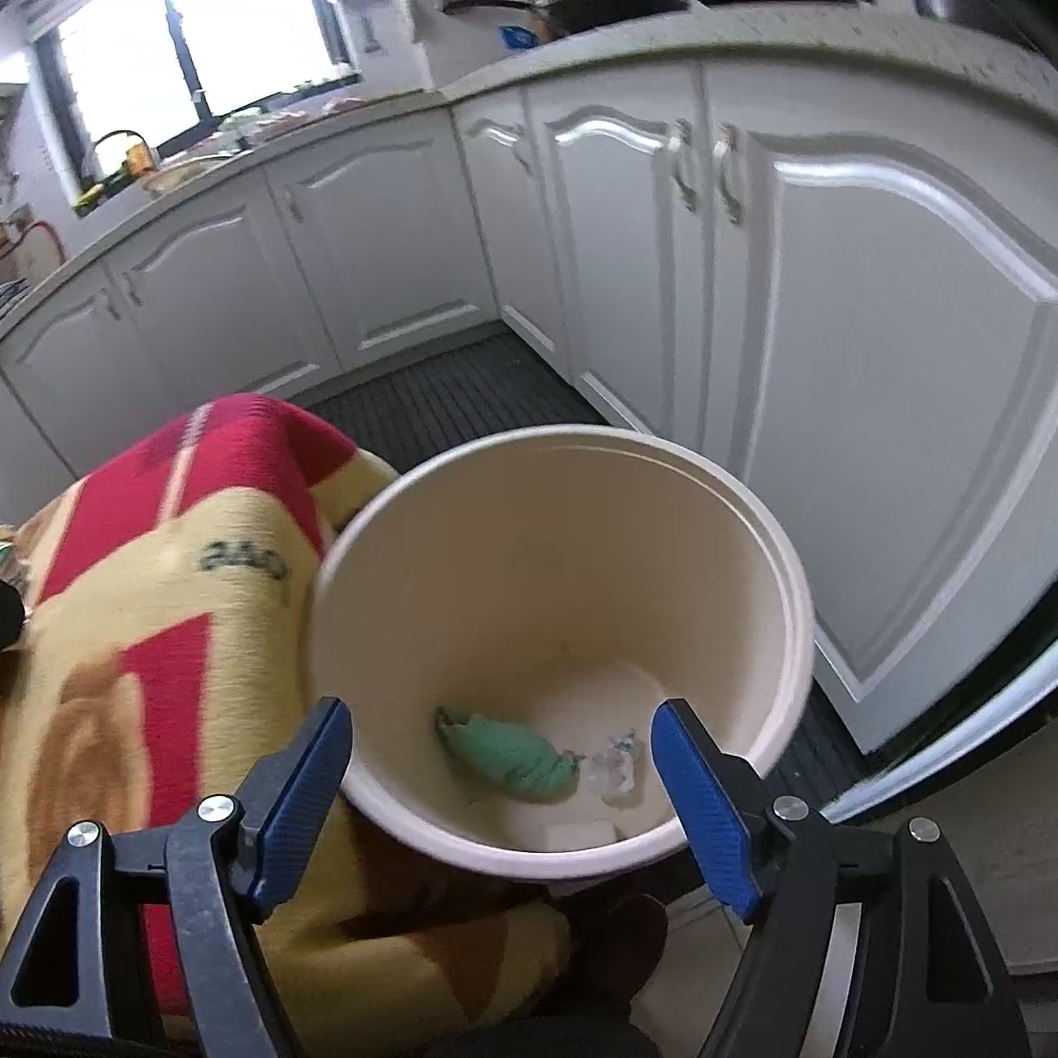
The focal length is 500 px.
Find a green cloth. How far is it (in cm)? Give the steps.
Position in the image: (509, 754)
Edges: (436, 714), (568, 789)
Size in pixels = sqrt((568 - 436)^2 + (789 - 714)^2) = 152 px
Physical size ≈ 12.5 cm
Depth = focal length * physical size / size in pixels = 500 * 12.5 / 152 = 41.1 cm
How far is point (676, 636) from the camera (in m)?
0.390
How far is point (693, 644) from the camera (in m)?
0.375
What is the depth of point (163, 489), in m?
0.264
